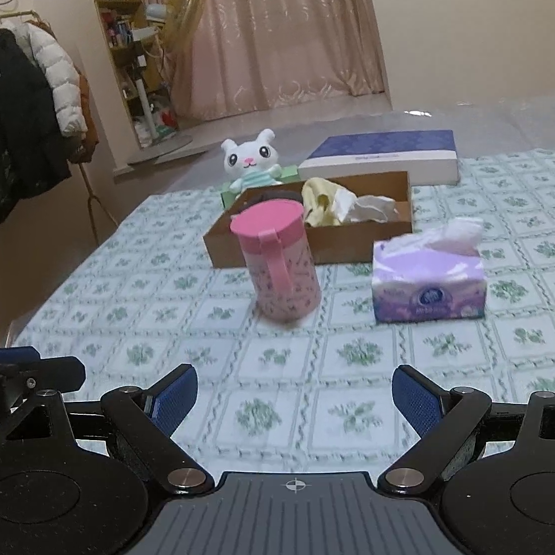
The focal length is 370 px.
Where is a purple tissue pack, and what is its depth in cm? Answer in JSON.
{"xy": [416, 284], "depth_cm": 40.3}
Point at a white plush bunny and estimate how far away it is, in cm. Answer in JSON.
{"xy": [250, 162], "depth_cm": 79.1}
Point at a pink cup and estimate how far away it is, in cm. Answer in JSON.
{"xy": [272, 236], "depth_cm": 42.0}
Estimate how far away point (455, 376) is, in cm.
34.9
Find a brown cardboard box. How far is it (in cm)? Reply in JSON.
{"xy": [344, 243], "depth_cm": 55.0}
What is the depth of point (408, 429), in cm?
31.8
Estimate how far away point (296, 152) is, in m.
1.137
